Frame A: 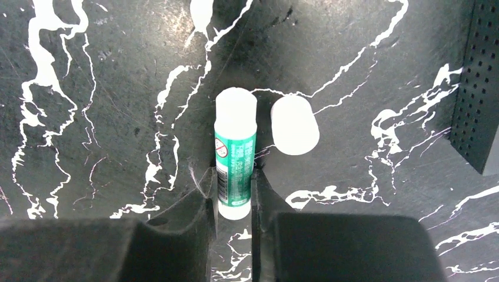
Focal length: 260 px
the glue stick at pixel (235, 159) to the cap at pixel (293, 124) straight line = 32 millimetres.
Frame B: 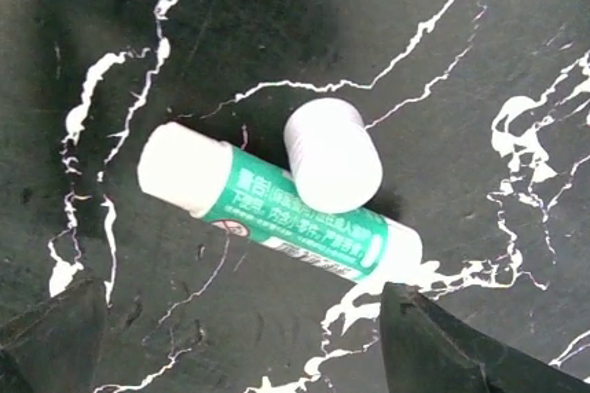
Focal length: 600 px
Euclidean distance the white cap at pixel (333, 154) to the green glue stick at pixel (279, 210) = 21 millimetres.
